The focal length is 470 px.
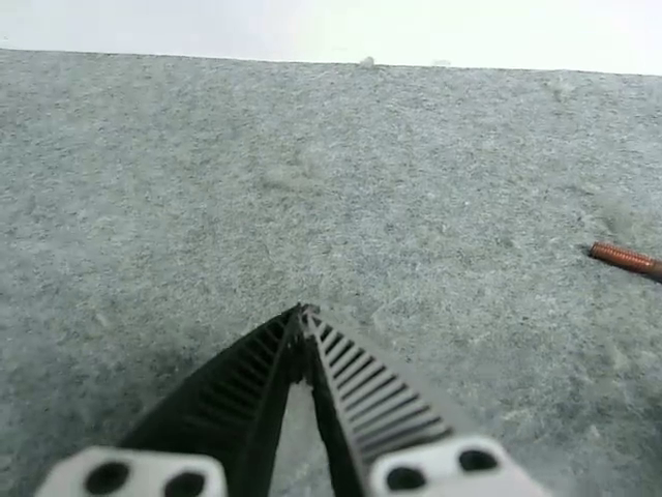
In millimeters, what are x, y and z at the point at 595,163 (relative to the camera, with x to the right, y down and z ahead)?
(174, -57, 309)

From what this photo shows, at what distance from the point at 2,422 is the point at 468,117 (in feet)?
1.091

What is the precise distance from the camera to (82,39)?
0.429 m

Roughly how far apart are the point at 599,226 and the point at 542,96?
0.493 feet

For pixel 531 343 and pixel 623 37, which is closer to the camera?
pixel 531 343

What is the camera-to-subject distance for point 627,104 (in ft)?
1.185

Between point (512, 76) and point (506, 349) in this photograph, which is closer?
point (506, 349)

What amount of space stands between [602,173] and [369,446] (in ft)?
0.946

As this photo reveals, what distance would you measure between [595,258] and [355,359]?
0.197 m

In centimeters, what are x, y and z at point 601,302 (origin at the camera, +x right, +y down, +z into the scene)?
(13.2, 2.6, 22.8)

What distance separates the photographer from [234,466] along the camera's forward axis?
0.077 meters

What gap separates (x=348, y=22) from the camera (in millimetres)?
390

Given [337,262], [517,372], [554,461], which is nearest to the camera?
[554,461]

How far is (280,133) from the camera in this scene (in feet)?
1.107

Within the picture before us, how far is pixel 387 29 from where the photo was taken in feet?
1.282

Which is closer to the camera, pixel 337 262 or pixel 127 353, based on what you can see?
pixel 127 353

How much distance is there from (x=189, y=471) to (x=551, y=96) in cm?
38.9

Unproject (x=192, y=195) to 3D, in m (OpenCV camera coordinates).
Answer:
(-0.086, -0.034, 0.292)

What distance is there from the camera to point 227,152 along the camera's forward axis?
1.057 ft

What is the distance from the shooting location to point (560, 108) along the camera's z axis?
0.357 metres

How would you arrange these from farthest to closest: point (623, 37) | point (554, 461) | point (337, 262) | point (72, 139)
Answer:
point (623, 37) > point (72, 139) > point (337, 262) > point (554, 461)

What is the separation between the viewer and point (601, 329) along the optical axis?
217mm

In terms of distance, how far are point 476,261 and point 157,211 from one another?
0.187m
